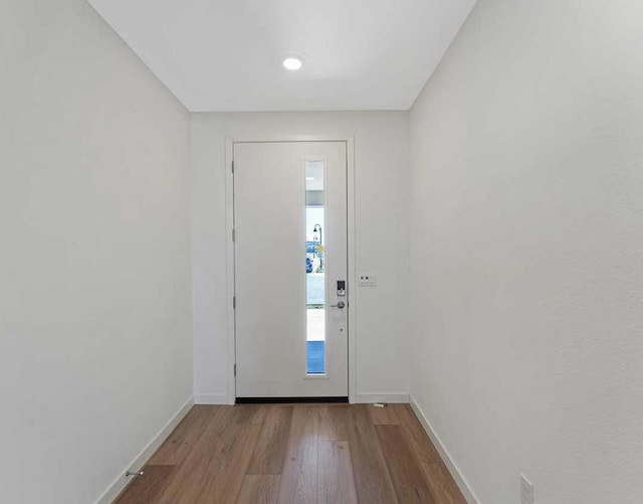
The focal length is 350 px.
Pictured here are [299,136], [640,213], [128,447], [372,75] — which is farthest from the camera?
[299,136]

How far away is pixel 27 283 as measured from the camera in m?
1.34

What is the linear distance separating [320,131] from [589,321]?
98.7 inches

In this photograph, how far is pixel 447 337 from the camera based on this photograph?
218cm

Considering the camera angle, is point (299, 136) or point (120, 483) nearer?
point (120, 483)

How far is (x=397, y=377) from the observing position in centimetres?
307

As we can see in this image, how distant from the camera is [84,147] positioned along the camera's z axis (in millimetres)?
1681

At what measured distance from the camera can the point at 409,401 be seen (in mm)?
3037

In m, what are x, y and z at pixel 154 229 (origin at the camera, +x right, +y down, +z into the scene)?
(-1.15, -0.15, 2.40)

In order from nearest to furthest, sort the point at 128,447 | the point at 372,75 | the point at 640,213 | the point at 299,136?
1. the point at 640,213
2. the point at 128,447
3. the point at 372,75
4. the point at 299,136

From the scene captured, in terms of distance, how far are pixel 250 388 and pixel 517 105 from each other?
283 cm

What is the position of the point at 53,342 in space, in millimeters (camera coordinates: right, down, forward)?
(-1134, 383, 1476)

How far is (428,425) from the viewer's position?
8.26 ft

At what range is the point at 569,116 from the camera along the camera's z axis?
3.56ft

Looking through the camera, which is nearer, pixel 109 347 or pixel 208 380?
pixel 109 347

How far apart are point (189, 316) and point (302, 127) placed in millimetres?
1907

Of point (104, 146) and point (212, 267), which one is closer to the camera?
point (104, 146)

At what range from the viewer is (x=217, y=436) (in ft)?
8.35

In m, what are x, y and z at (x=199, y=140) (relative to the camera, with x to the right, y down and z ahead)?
(-1.07, -0.97, 3.04)

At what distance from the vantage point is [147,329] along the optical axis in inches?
89.5

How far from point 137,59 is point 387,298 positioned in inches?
99.3

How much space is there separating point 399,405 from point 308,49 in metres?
2.81

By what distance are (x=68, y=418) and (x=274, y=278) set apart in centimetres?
176
